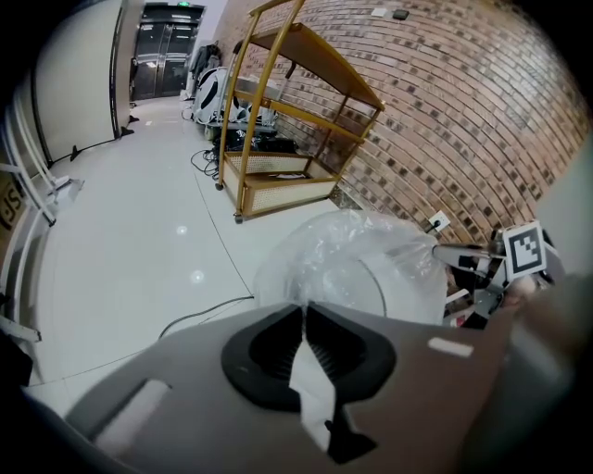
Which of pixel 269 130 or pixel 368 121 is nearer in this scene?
pixel 368 121

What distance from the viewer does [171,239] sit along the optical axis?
0.402 metres

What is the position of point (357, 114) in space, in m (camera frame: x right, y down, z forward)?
(0.346, -0.734, 0.658)

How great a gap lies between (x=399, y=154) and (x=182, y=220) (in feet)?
3.557

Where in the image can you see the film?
[307,365]

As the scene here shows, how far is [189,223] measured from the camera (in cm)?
46.8

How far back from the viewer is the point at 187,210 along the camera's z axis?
1.628ft

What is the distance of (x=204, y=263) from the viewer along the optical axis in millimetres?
410

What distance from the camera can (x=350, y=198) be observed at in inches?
34.75

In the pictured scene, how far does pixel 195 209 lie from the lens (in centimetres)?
51.4

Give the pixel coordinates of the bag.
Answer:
(357, 263)

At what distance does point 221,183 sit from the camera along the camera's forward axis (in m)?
0.614

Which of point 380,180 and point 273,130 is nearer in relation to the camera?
point 380,180

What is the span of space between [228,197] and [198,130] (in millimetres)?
1150

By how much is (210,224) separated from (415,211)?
100.7 centimetres

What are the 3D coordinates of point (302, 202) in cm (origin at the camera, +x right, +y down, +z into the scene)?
(1.5, -19.8, 83.3)

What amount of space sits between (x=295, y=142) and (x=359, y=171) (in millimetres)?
626

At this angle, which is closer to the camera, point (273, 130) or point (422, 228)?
point (422, 228)

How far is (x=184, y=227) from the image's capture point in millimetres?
451
